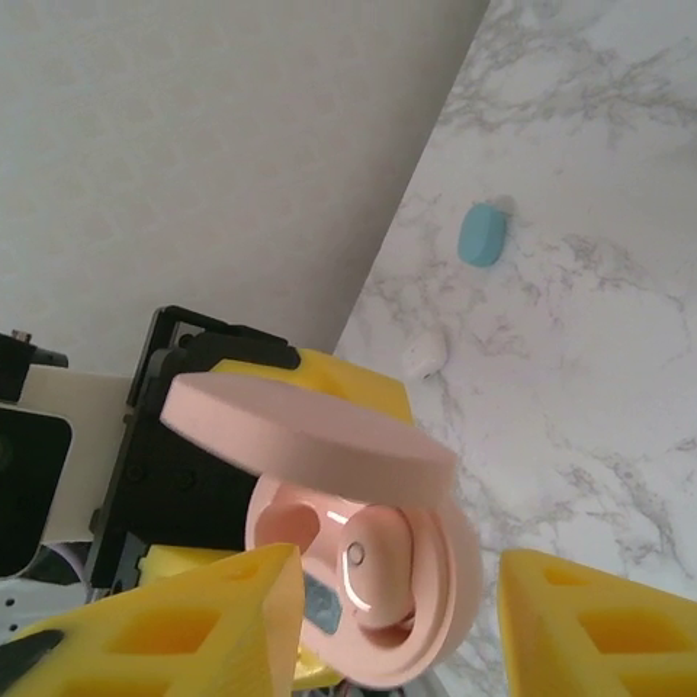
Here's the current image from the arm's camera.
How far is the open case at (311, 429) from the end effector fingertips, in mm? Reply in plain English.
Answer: approx 29 millimeters
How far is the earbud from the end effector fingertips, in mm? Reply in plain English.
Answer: approx 13 millimeters
